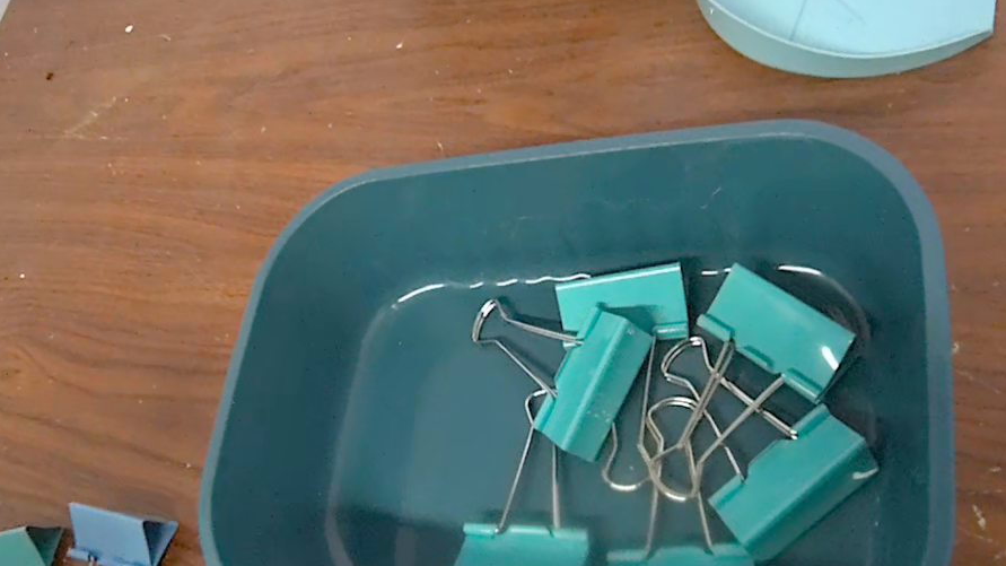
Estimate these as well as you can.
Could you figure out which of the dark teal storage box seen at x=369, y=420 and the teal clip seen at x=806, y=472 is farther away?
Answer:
The dark teal storage box
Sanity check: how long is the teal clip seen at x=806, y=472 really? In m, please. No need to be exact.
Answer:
0.05 m
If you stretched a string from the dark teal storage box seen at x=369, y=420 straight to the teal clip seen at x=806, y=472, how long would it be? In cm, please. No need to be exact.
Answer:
19 cm
